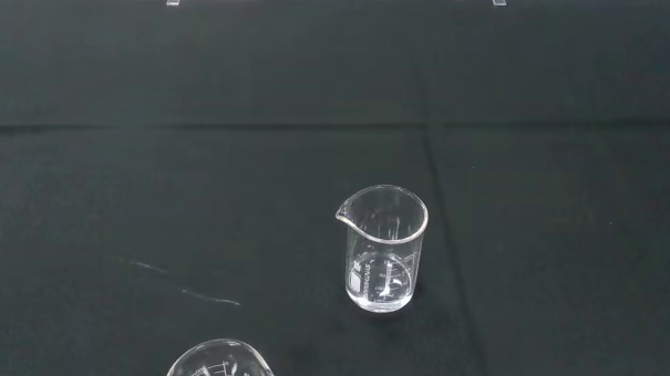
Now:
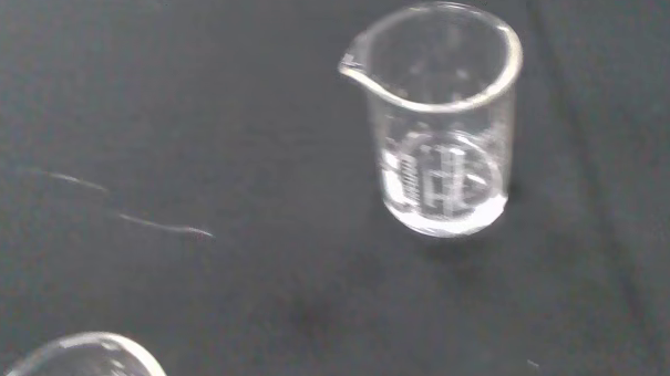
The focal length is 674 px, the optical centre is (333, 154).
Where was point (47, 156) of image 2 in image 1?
[129, 248]
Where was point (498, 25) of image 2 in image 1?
[420, 202]
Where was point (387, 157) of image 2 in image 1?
[354, 265]
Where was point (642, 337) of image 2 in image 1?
[480, 370]
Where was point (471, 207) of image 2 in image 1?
[394, 296]
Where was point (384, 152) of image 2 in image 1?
[354, 261]
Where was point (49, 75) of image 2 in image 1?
[124, 194]
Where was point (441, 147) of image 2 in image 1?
[381, 261]
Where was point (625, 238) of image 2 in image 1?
[476, 319]
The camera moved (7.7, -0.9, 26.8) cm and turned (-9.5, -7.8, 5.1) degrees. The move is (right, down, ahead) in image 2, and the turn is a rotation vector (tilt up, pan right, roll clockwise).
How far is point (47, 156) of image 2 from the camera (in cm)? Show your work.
In image 1: (129, 248)
Lens distortion: small
Without the rotation = (129, 248) rotated by (9.5, 7.8, -5.1) degrees = (231, 148)
Shift in x = 231 - 47 = 184 px
Pixels from centre = 231 - 333 = -102 px
Depth = (focal length * move right - pixels from centre * move ahead) / shift = (674 * 7.7 - (-102) * 26.8) / 184 = (5189.8 - (-2733.6)) / 184 = 7923.4 / 184 = 43.1 cm
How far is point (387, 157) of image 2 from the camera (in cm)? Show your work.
In image 1: (354, 265)
Lens distortion: small
Without the rotation = (354, 265) rotated by (9.5, 7.8, -5.1) degrees = (451, 147)
Shift in x = 451 - 387 = 64 px
Pixels from centre = 451 - 333 = 118 px
Depth = (focal length * move right - pixels from centre * move ahead) / shift = (674 * 7.7 - 118 * 26.8) / 64 = (5189.8 - 3162.4) / 64 = 2027.4 / 64 = 31.7 cm
